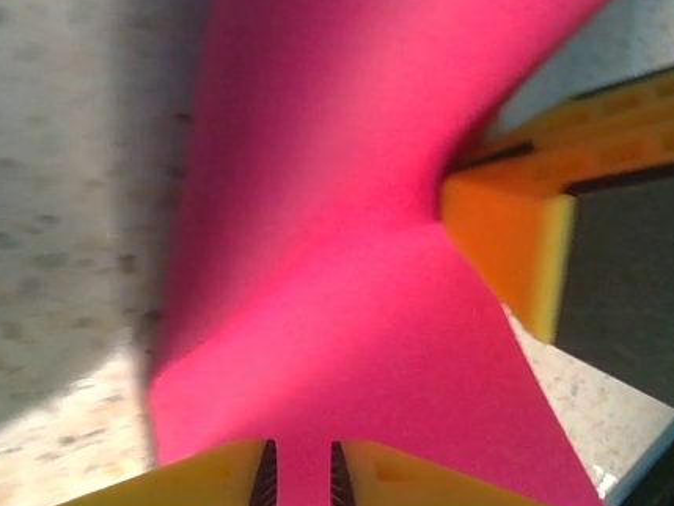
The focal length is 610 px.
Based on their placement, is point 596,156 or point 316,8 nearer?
point 316,8

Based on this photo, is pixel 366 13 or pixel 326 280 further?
pixel 326 280

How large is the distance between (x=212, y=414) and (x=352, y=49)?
7.5 centimetres

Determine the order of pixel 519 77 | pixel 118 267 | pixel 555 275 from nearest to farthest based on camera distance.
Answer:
pixel 118 267, pixel 555 275, pixel 519 77

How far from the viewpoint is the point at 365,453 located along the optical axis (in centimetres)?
8.3

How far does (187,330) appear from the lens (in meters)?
0.111

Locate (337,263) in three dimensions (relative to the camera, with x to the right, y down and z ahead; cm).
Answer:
(0.0, 0.2, 13.4)

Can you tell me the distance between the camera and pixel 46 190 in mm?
86

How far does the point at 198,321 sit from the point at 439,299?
0.067m

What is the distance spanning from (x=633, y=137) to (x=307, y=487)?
0.330 ft

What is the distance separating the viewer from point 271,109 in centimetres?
10.4

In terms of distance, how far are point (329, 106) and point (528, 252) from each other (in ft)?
0.161

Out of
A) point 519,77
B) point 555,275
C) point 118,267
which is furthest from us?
point 519,77

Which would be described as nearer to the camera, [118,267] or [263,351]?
[118,267]

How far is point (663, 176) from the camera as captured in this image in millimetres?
106

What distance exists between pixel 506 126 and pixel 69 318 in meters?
0.115

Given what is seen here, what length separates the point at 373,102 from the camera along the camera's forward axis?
117 millimetres

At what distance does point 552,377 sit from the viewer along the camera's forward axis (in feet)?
0.756

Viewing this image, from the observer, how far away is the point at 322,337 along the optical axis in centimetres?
13.8

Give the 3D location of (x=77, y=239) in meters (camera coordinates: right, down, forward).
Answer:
(-0.040, -0.002, 0.092)

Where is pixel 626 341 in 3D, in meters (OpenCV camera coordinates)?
(0.056, 0.017, 0.123)

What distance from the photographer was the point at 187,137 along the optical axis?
0.099 meters

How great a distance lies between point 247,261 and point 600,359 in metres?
0.074
